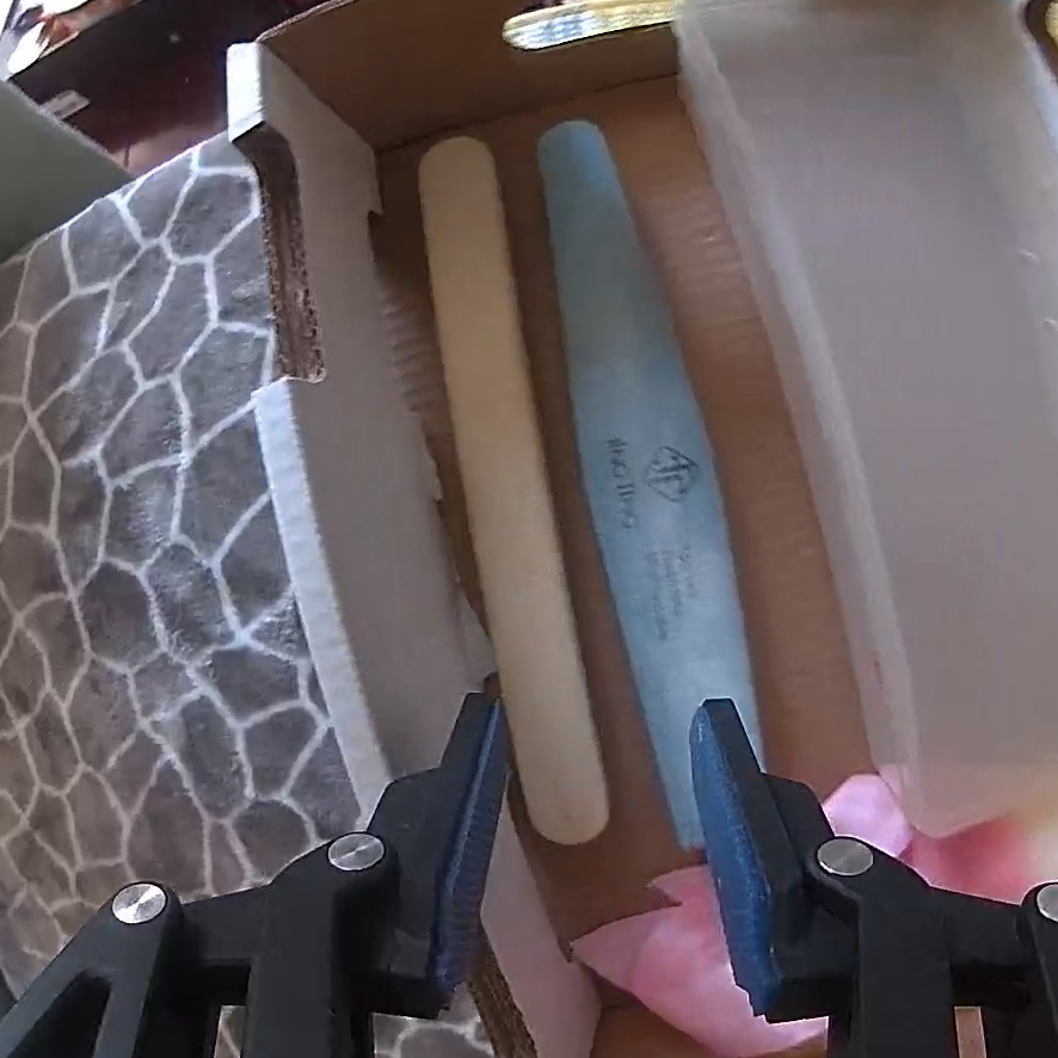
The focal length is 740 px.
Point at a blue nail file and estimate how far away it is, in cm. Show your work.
Position in the image: (651, 497)
Edges: (586, 496), (713, 464)
Span in the image = √((713 - 586)² + (496 - 464)²) = 131 px
Physical span ≈ 2.9 cm
Depth = focal length · physical span / span in the image = 740 · 2.9 / 131 = 16.4 cm
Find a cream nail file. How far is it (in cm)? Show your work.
Position in the image: (510, 497)
Edges: (465, 500), (550, 485)
Span in the image = √((550 - 465)² + (500 - 485)²) = 86 px
Physical span ≈ 2.0 cm
Depth = focal length · physical span / span in the image = 740 · 2.0 / 86 = 17.2 cm
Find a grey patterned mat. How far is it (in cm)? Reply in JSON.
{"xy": [114, 497], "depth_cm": 19.0}
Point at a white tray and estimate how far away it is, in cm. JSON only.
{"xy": [949, 377], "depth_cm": 13.0}
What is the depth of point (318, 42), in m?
0.124
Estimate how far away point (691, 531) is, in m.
0.160
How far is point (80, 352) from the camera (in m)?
0.190
